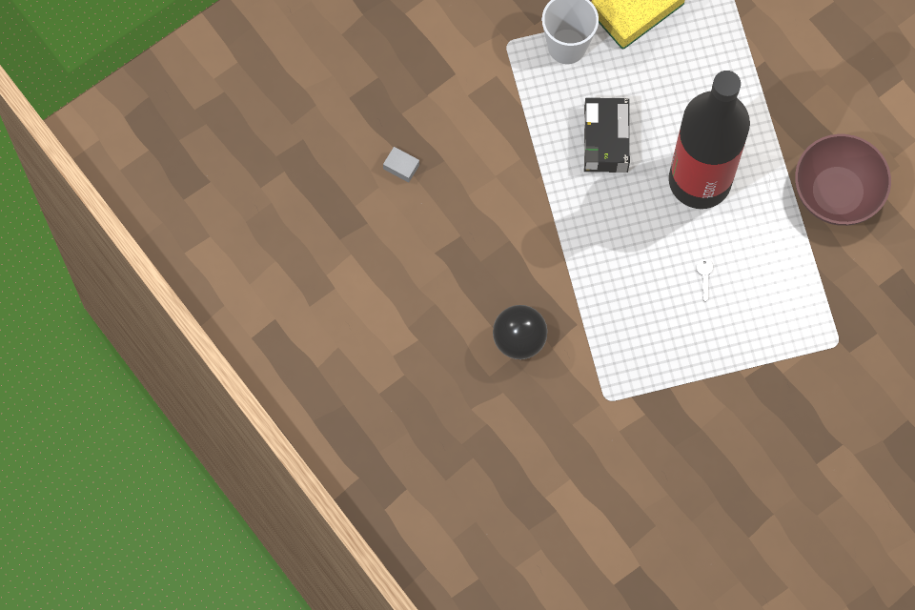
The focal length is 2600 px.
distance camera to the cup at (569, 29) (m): 3.16
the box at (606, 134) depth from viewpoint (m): 3.08
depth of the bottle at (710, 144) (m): 2.91
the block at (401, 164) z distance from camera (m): 3.09
